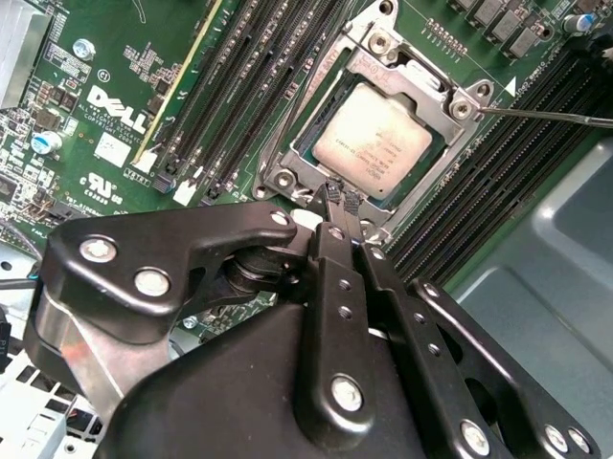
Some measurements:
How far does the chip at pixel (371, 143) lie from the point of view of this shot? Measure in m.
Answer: 0.167 m
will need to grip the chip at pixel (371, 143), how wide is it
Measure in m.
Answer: 0.042 m
